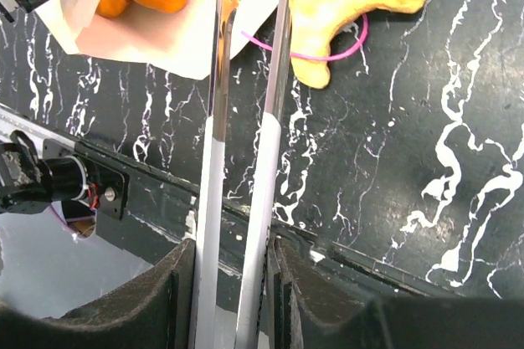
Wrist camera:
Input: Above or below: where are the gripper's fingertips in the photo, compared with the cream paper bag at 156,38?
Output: Below
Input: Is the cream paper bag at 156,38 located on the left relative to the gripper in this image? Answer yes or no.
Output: Yes
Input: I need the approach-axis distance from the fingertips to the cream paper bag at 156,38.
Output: Approximately 28.3 cm
